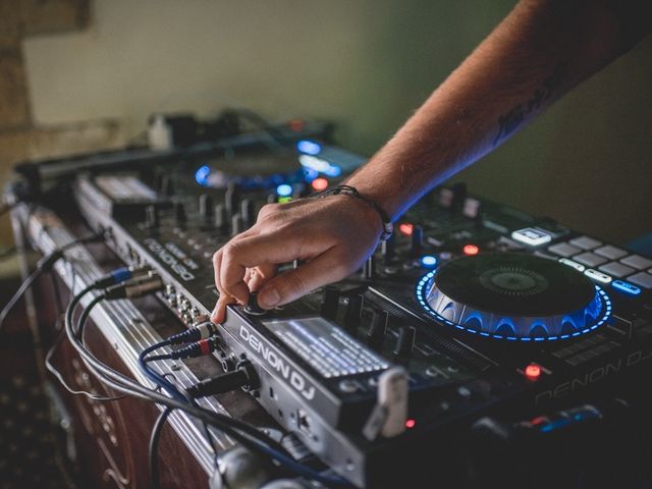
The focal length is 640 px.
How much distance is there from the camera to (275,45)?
1.93 meters

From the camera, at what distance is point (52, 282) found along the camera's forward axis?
4.19 feet

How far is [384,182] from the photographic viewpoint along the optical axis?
854mm

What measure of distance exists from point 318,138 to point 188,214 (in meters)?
0.63

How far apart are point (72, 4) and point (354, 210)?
5.50 feet

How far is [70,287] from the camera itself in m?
1.12

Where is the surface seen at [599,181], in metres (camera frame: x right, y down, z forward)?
(0.57, -0.13, 1.34)

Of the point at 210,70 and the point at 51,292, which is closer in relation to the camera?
the point at 51,292

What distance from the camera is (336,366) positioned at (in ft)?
2.06

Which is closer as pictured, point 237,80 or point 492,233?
point 492,233

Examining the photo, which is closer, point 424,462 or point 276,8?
point 424,462

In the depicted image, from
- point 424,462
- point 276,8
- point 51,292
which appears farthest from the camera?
point 276,8

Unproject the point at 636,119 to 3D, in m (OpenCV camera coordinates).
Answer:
(0.61, -0.24, 1.25)

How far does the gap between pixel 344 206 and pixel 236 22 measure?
4.49 feet

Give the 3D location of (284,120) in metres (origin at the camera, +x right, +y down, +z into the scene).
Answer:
(-0.13, -0.38, 1.97)

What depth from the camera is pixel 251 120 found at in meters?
1.78

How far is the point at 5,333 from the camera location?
6.20 ft

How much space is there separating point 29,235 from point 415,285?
37.6 inches

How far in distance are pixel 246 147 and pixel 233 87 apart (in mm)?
571

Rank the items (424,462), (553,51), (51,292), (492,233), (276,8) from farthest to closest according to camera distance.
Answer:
(276,8)
(51,292)
(492,233)
(553,51)
(424,462)

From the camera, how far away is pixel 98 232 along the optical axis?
4.04ft

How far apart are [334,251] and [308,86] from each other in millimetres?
1239

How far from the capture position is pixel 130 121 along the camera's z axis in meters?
2.16
